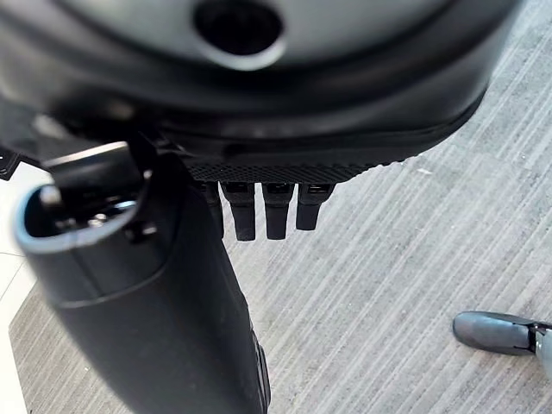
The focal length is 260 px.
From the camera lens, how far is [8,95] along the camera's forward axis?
0.05 metres

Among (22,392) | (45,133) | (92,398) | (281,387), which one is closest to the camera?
(45,133)

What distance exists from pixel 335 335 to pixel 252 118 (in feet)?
1.84

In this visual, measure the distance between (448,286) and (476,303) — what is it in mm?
47

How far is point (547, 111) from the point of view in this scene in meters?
0.47

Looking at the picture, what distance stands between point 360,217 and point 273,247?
0.22m

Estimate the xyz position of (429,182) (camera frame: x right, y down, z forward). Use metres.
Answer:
(0.314, -0.068, 0.529)

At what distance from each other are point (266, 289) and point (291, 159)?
0.58 meters

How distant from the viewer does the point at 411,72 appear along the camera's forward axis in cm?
5.8

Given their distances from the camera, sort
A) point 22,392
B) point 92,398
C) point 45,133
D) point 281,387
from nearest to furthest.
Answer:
1. point 45,133
2. point 281,387
3. point 92,398
4. point 22,392

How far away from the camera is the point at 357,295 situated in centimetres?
53.6

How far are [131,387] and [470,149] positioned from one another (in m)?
0.64

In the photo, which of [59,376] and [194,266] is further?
[59,376]

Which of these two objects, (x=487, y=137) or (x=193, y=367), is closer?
(x=193, y=367)

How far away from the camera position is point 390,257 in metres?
0.53

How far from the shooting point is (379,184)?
0.57 metres

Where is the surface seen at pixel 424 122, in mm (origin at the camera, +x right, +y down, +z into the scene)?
(40, -25, 70)

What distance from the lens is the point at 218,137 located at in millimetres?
66

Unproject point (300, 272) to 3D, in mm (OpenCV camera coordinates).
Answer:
(58, 130, 599)

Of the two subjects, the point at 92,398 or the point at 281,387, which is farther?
the point at 92,398

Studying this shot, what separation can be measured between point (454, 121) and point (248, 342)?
93mm

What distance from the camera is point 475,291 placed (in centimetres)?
46.0

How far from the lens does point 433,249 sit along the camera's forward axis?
0.50 metres
